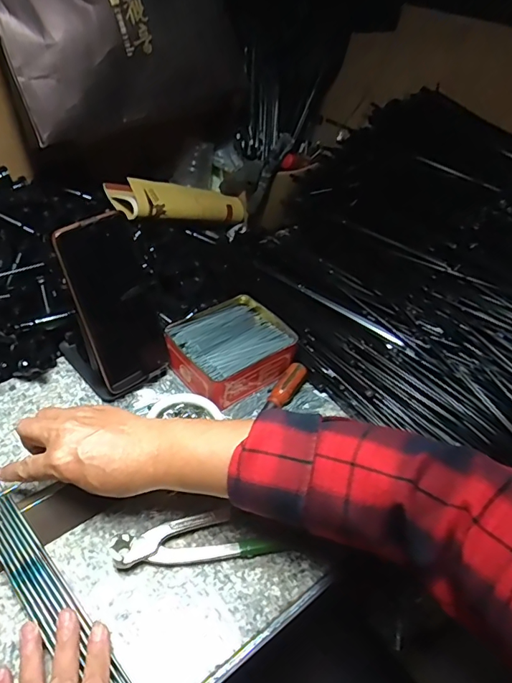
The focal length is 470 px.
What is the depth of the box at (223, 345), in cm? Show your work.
Edge pixels: (177, 378), (284, 323)
Actual size: about 13.3 cm
Size in the image = sqrt((284 - 177)^2 + (378 - 323)^2) = 120 px
Distance from the camera = focal length * actual size / size in the image = 470 * 13.3 / 120 = 52.1 cm
